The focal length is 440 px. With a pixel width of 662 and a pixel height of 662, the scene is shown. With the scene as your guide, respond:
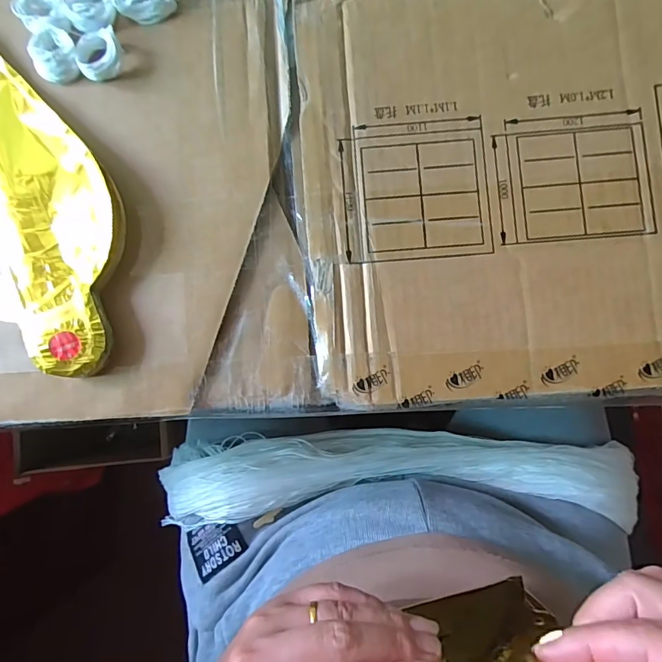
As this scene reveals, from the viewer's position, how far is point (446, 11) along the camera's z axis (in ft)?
0.864

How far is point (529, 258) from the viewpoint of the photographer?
0.250 metres

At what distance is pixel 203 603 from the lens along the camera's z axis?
35.7 centimetres

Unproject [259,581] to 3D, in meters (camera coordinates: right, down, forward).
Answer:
(-0.056, 0.194, 0.344)

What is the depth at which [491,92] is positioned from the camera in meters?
0.258

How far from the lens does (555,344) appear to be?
9.60 inches

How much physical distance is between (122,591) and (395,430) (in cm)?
108.1

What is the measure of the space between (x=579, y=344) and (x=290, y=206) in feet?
0.587

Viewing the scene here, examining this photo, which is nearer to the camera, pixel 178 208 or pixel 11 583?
pixel 178 208

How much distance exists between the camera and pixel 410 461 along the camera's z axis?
1.317 feet

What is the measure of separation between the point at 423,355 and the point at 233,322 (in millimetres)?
109

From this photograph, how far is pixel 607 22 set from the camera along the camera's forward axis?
0.259 m

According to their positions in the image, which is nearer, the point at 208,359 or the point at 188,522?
the point at 208,359

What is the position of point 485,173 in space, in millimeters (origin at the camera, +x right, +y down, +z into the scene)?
(89, -90, 255)

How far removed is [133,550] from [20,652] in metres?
0.283

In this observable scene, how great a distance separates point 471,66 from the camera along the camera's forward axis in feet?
0.854

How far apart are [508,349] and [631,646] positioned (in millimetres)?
136

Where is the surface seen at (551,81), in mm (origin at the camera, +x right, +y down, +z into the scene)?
(128, -144, 257)

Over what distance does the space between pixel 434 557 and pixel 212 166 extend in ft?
0.928

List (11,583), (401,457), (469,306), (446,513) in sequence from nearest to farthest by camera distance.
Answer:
(469,306) → (446,513) → (401,457) → (11,583)

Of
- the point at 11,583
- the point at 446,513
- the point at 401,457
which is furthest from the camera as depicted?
the point at 11,583

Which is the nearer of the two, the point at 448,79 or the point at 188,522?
the point at 448,79

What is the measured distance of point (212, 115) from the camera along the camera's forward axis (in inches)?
10.42
